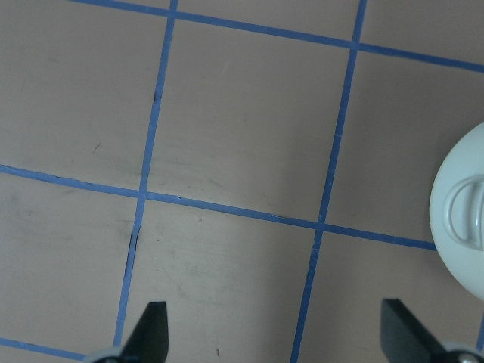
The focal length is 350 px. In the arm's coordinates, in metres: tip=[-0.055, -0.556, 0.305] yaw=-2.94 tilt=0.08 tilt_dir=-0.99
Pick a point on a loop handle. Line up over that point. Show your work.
Loop handle: at (463, 215)
Spot straight below the gripper: (260, 218)
Gap right in the picture ~ 0.198 m
Gap up in the picture ~ 0.016 m
Picture right, in the arm's axes = (cos(yaw), sin(yaw)) = (cos(-2.94), sin(-2.94)) = (-0.980, -0.200)
Picture up, in the arm's axes = (-sin(yaw), cos(yaw)) = (0.200, -0.980)
Move = gap right * picture right + gap up * picture up = 0.198 * (-0.980, -0.200) + 0.016 * (0.200, -0.980) = (-0.191, -0.055) m
Target = tip + move = (-0.055, -0.556) + (-0.191, -0.055) = (-0.246, -0.611) m
Distance to move = sqrt((-0.191)**2 + (-0.055)**2) = 0.199 m
Lined up to begin with (within 0.02 m)? 0.199 >= 0.02, so no
